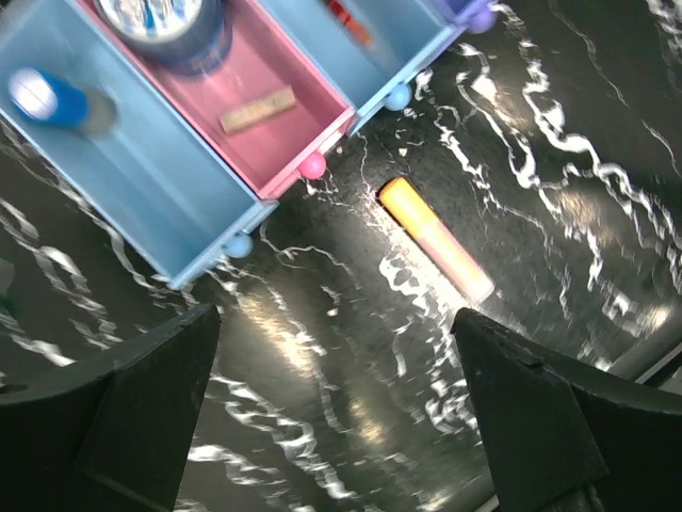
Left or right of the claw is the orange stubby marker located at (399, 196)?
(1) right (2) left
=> 1
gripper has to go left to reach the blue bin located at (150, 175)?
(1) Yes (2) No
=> 1
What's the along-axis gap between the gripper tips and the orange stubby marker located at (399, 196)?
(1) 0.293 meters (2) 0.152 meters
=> 2
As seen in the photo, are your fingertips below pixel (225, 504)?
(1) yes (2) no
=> 2
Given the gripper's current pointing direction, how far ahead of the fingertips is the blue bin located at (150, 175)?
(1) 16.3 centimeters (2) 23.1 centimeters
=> 1
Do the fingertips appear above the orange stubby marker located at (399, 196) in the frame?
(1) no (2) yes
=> 1
